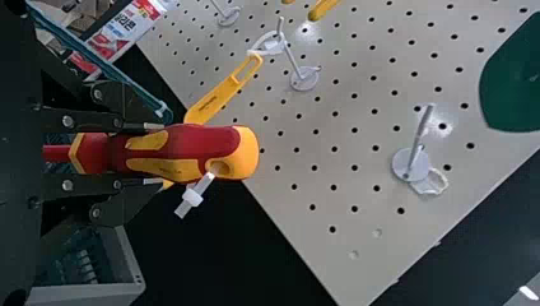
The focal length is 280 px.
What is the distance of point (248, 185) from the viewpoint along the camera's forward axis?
0.311 metres

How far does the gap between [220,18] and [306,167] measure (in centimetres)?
27.6

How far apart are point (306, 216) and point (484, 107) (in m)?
0.173

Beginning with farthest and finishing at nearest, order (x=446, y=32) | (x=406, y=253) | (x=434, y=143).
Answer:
(x=446, y=32) → (x=434, y=143) → (x=406, y=253)

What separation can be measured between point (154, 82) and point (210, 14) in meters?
0.139

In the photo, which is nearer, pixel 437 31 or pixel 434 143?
pixel 434 143

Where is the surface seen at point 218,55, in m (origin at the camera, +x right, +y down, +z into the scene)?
(-0.080, -0.138, 0.396)

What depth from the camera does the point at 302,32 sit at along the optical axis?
14.15 inches

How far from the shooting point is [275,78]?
1.144 feet

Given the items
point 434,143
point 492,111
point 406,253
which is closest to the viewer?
point 492,111

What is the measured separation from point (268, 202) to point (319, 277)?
0.292 feet

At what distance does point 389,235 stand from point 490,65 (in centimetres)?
15.4

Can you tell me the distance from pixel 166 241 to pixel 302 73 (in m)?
0.263

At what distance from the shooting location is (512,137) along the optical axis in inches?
9.61

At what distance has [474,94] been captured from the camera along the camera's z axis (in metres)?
0.266

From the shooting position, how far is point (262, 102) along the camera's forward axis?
0.343 m

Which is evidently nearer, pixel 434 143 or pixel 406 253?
pixel 406 253

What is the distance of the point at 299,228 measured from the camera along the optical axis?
10.88 inches

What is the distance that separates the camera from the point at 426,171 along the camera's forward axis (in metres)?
0.253

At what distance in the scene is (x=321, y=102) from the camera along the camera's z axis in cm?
31.6

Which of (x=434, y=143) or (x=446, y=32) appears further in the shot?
(x=446, y=32)

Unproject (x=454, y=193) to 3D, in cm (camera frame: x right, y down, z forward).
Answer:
(15.9, 3.7, 24.4)

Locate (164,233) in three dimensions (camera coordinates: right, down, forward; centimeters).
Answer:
(-13.5, 10.1, 34.0)
